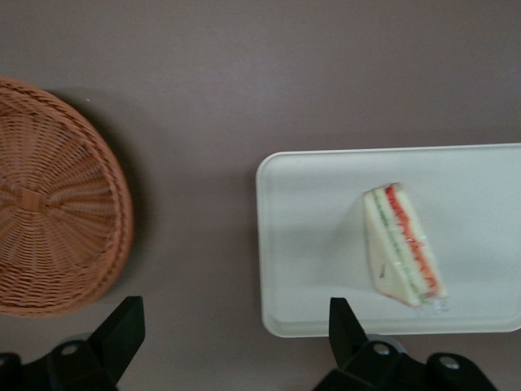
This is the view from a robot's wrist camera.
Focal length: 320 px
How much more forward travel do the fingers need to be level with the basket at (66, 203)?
about 250 mm
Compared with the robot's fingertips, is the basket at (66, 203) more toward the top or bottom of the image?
top
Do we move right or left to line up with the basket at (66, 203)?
left
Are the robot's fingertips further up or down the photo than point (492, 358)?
up
